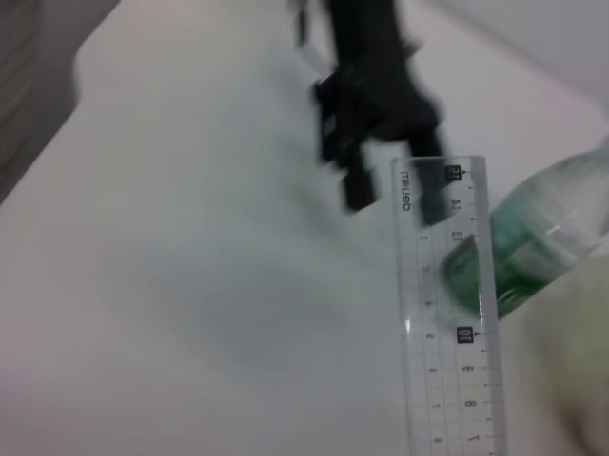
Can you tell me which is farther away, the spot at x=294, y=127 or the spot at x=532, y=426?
spot at x=294, y=127

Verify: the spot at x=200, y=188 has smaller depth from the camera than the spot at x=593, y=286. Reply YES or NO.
YES

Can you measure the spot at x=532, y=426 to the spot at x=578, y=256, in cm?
12.8

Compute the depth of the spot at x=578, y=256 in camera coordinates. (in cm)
35.3

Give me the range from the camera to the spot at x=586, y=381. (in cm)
40.5

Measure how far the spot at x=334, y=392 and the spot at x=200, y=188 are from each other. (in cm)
16.4

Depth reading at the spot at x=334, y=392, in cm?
34.7

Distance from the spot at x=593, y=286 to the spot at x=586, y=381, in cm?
9.2

